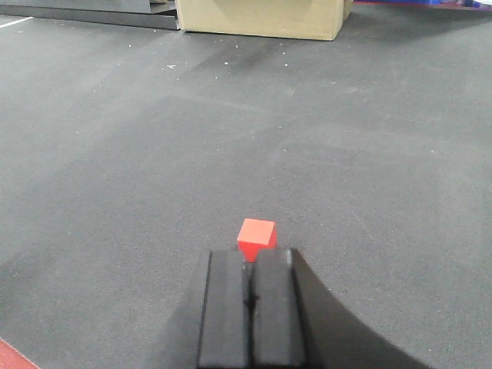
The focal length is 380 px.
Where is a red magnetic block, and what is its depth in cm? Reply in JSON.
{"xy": [257, 234], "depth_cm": 42.2}
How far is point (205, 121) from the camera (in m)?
0.702
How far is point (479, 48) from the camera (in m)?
0.848
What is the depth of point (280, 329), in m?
0.085
